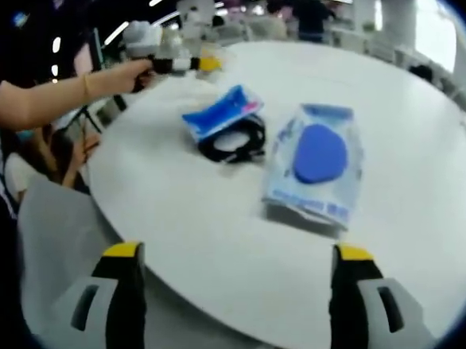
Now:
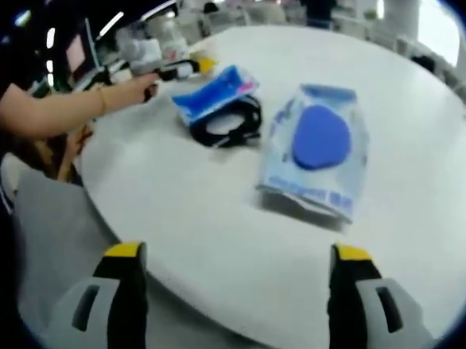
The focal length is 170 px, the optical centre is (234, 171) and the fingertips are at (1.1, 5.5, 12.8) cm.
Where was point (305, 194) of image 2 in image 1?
[305, 206]
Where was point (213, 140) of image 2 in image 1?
[221, 156]
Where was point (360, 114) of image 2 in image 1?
[356, 131]
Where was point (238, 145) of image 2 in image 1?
[244, 161]
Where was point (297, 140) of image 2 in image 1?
[298, 156]
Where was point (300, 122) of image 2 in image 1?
[300, 139]
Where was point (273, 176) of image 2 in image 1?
[277, 190]
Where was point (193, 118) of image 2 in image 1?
[202, 135]
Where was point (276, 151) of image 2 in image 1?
[279, 167]
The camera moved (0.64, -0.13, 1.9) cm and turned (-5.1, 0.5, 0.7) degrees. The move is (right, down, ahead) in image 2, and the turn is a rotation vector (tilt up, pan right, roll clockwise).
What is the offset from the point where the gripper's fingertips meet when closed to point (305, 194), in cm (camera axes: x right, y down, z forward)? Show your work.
Match in image 1: (305, 206)
Lens distortion: small
Corrected for the turn = (305, 206) rotated by (5.1, -0.5, -0.7) degrees = (303, 190)
Disparity in y = 190 - 194 = -4 px, too small to triangulate
Depth by eye: about 14.4 cm
Right of the camera: about 6.4 cm
Down from the camera: about 2.1 cm
From the fingertips = (right, down, depth) - fingertips = (6.4, 2.1, 14.4) - (1.1, 5.5, 12.8) = (5.3, -3.4, 1.6) cm
If I closed now, would that point be between the fingertips? no
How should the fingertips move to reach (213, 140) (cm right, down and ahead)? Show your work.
Match in image 1: (221, 156)
Lens distortion: small
Corrected for the turn = (221, 156) rotated by (5.1, -0.5, -0.7) degrees = (219, 141)
Disparity in x = 219 - 213 = 6 px, too small to triangulate
Depth by eye: about 22.3 cm
Right of the camera = (x - centre x) * depth / focal length = (213 - 234) * 22.3 / 170 = -2.8 cm
Down from the camera = (y - centre y) * depth / focal length = (140 - 171) * 22.3 / 170 = -4.1 cm
From the fingertips = (right, down, depth) - fingertips = (-2.8, -4.1, 22.3) - (1.1, 5.5, 12.8) = (-3.9, -9.6, 9.5) cm
If I closed now, would that point be between the fingertips? no
